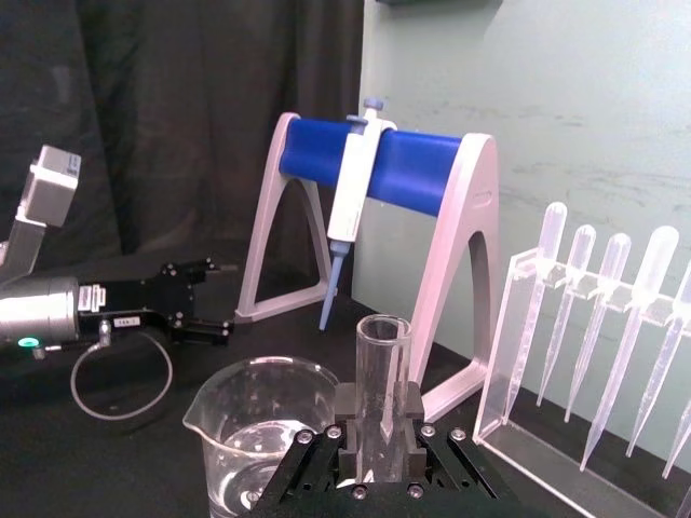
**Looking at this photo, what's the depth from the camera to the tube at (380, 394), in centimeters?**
13.9 centimeters.

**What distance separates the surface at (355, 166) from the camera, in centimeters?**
40.5 centimeters.

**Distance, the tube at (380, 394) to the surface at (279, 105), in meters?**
0.820 meters.

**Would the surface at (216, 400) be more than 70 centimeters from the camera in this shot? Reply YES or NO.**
NO.

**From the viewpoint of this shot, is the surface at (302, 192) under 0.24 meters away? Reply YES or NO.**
NO.

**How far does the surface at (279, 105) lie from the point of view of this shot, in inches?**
33.9 inches.

